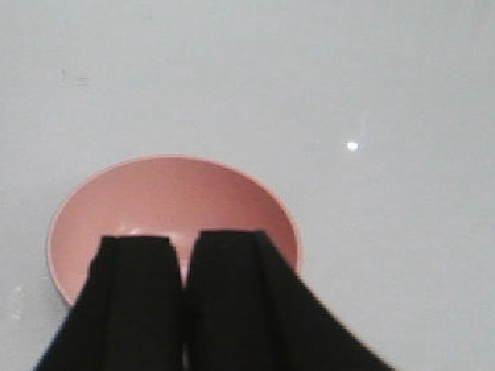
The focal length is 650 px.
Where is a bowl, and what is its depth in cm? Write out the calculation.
Position in the image: (174, 198)
Endpoints: (47, 239), (282, 204)
Size in pixels = √((282 − 47)² + (239 − 204)²) = 238 px
Physical size ≈ 13.4 cm
Distance = focal length × physical size / size in pixels = 650 × 13.4 / 238 = 36.6 cm
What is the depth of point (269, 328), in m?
0.085
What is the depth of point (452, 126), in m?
0.539
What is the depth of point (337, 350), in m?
0.080
